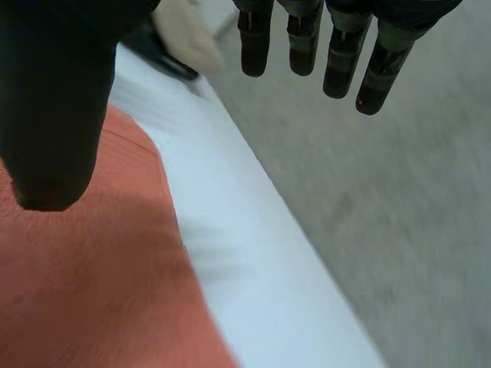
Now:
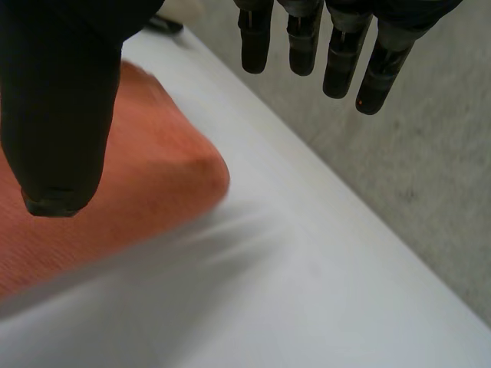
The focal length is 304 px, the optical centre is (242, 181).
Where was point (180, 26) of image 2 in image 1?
[196, 74]
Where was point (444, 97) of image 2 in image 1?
[437, 205]
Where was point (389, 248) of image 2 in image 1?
[357, 352]
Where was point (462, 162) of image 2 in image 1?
[446, 274]
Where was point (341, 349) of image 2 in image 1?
out of view
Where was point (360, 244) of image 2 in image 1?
[328, 343]
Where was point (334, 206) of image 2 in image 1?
[309, 293]
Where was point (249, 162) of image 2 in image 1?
[230, 229]
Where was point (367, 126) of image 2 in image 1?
[358, 213]
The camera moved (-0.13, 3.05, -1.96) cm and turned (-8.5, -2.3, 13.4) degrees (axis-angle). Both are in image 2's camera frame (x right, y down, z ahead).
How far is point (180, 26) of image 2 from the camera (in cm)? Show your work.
Same point in image 1: (196, 74)
Lens distortion: small
With the camera's turn undone = (196, 74) rotated by (8.5, 2.3, -13.4) degrees = (176, 35)
Parallax in y = 35 - 26 = 9 px, too small to triangulate
Estimated depth ≈ 63.8 cm
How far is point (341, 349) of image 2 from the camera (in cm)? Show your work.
Same point in image 1: out of view, so can't triangulate
Estimated depth ≈ 25.6 cm
